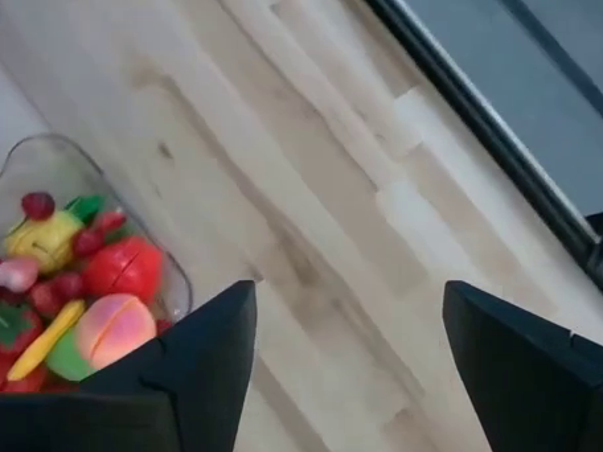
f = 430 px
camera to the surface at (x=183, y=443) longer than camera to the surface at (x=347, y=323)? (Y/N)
N
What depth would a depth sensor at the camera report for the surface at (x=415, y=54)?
approximately 468 mm
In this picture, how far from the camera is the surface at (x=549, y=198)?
approximately 443 mm
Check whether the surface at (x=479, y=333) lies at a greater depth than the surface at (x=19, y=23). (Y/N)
N
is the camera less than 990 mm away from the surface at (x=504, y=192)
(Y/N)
Y
